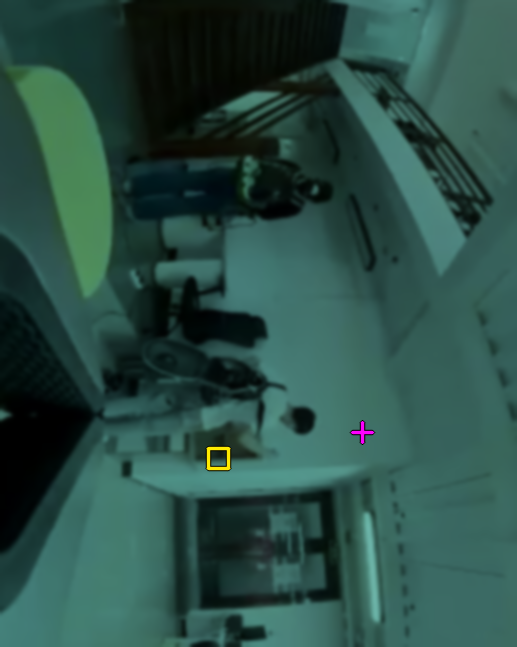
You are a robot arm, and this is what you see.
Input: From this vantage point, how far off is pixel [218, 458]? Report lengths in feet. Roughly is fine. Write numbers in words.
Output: nine feet
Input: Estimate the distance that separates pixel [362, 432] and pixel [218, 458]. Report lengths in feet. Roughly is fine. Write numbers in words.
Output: five feet
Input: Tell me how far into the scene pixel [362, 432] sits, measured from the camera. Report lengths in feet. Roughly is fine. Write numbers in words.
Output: ten feet
